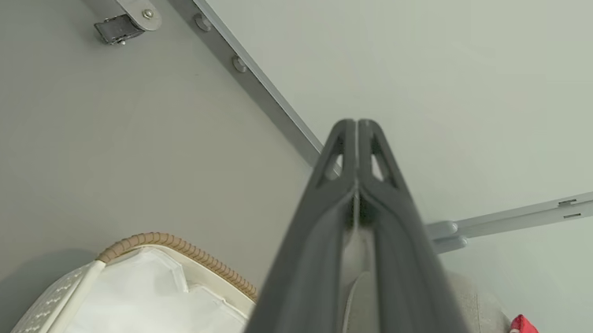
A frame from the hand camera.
The surface at column 442, row 70 — depth (inches)?
Answer: 24.6 inches
In three-dimensional space, how far apart are the surface at column 297, row 3 and the basket seen at column 69, row 312 (inches)?
Answer: 19.8 inches
Depth reading at the basket seen at column 69, row 312 (inches)?
Answer: 13.0 inches
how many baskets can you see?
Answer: There is one basket in view.
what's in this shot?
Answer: A grey gripper points into the frame over pale grey and white surfaces with metal strips, with a white-lined basket with a tan woven rim at lower left, a grey-beige rounded object behind the gripper and a bit of something red at the lower right.
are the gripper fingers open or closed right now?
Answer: The gripper fingers look closed, with their tips together.
How far away does the surface at column 282, row 12 sit from the point where this was shot (inches)?
Answer: 24.8 inches
